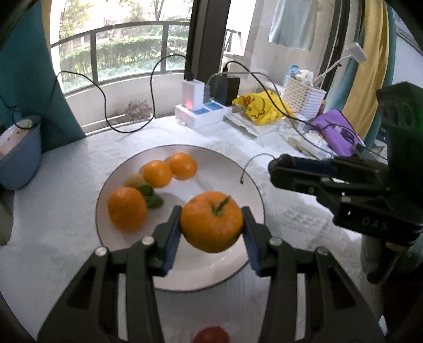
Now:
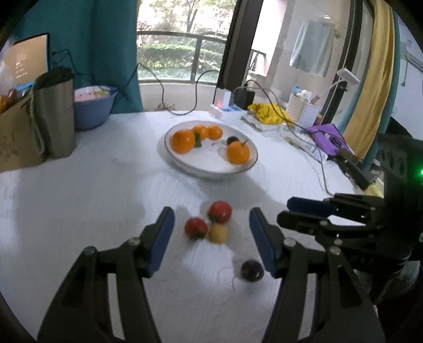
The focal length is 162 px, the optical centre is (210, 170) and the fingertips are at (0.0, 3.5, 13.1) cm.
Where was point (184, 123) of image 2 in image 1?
[132, 160]
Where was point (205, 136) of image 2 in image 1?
[167, 178]
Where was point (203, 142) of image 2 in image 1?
[166, 189]
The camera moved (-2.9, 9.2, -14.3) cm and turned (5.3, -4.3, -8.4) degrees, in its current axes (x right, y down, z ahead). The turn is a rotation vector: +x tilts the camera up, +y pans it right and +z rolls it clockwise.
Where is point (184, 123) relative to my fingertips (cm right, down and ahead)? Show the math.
In image 1: (132, 160)
Lens distortion: small
With the camera's turn undone = (132, 160) rotated by (-5.3, 4.3, 8.4) degrees = (148, 165)
Shift in y = 165 − 123 = 42 px
Pixels from centre = 165 − 170 = -5 px
Depth = (focal length × move down − pixels from centre × move ahead) / shift = (162 × 9.2 − (-5) × (-14.3)) / 42 = (1490.4 − 71.5) / 42 = 1418.9 / 42 = 33.8 cm
Right of the camera ≈ -5.6 cm
Down from the camera ≈ -10.1 cm
From the fingertips = (right, down, depth) − fingertips = (-5.6, -10.1, 33.8) − (0.0, 3.5, 13.1) = (-5.6, -13.6, 20.7) cm
If I closed now, would that point be between the fingertips? no
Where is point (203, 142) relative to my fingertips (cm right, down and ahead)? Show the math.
In image 1: (166, 189)
Lens distortion: small
With the camera's turn undone = (166, 189) rotated by (-5.3, 4.3, 8.4) degrees = (175, 198)
Shift in y = 198 − 142 = 56 px
Pixels from centre = 198 − 170 = 28 px
Depth = (focal length × move down − pixels from centre × move ahead) / shift = (162 × 9.2 − 28 × (-14.3)) / 56 = (1490.4 − (-400.4)) / 56 = 1890.8 / 56 = 33.8 cm
Right of the camera = (x − centre x) × depth / focal length = (203 − 210) × 33.8 / 162 = -1.5 cm
Down from the camera = (y − centre y) × depth / focal length = (142 − 170) × 33.8 / 162 = -5.8 cm
From the fingertips = (right, down, depth) − fingertips = (-1.5, -5.8, 33.8) − (0.0, 3.5, 13.1) = (-1.5, -9.3, 20.7) cm
If I closed now, would that point be between the fingertips? no
